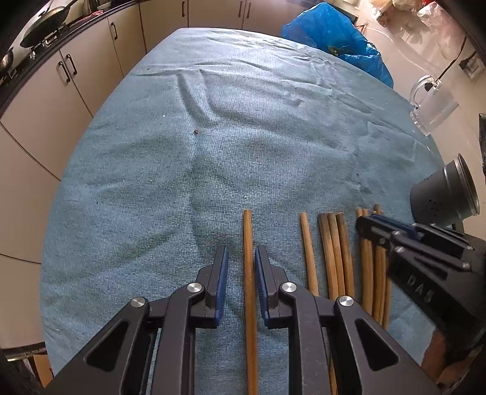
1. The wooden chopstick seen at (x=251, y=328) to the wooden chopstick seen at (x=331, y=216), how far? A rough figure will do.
Around 11 cm
